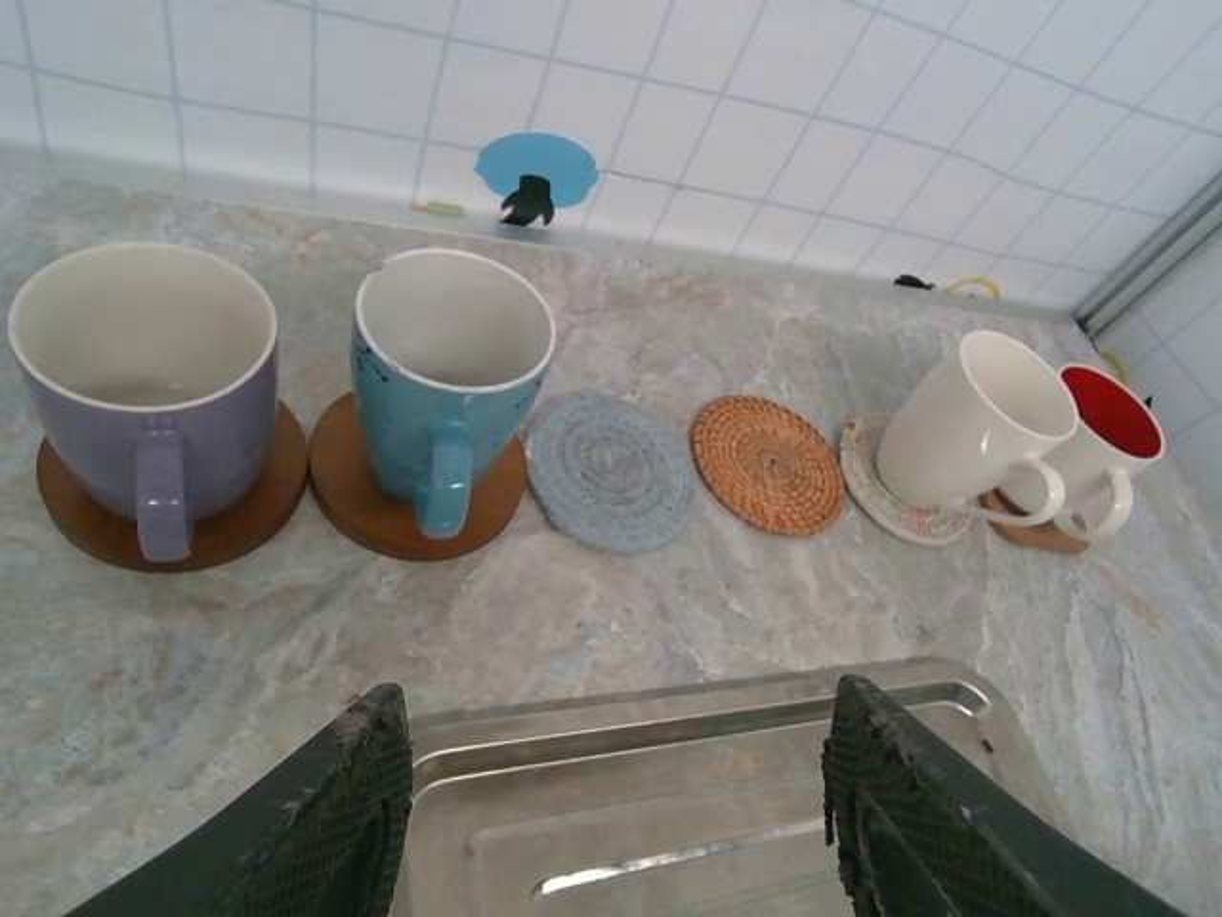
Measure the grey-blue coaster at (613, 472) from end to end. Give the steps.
Physical size ~ 10.0 cm
Edge pixels: (527, 453), (693, 494)
Size in the image = sqrt((693 - 527)**2 + (494 - 453)**2) = 171 px
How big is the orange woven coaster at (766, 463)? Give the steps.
Physical size ~ 10.7 cm
Edge pixels: (707, 405), (828, 525)
Size in the image = sqrt((828 - 707)**2 + (525 - 405)**2) = 170 px
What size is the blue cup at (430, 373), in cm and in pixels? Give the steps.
Physical size ~ 10.9 cm
Edge pixels: (375, 471), (494, 262)
Size in the image = sqrt((494 - 375)**2 + (471 - 262)**2) = 241 px
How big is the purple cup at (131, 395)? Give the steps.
Physical size ~ 9.8 cm
Edge pixels: (62, 459), (255, 283)
Size in the image = sqrt((255 - 62)**2 + (459 - 283)**2) = 261 px
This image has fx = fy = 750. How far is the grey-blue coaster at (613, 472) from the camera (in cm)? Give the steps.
Distance = focal length * physical size / size in the image = 750 * 10.0 / 171 = 43.9 cm
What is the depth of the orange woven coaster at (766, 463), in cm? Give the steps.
Distance = focal length * physical size / size in the image = 750 * 10.7 / 170 = 47.2 cm
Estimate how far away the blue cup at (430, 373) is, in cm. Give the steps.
Distance = focal length * physical size / size in the image = 750 * 10.9 / 241 = 33.9 cm
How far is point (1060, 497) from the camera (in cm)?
40.9
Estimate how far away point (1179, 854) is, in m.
0.41
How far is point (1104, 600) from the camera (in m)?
0.51
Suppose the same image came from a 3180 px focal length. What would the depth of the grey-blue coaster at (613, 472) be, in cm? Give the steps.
Distance = focal length * physical size / size in the image = 3180 * 10.0 / 171 = 186.0 cm
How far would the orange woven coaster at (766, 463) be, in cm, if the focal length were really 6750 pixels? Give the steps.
Distance = focal length * physical size / size in the image = 6750 * 10.7 / 170 = 424.9 cm
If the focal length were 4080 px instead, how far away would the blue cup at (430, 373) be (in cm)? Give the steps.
Distance = focal length * physical size / size in the image = 4080 * 10.9 / 241 = 184.5 cm
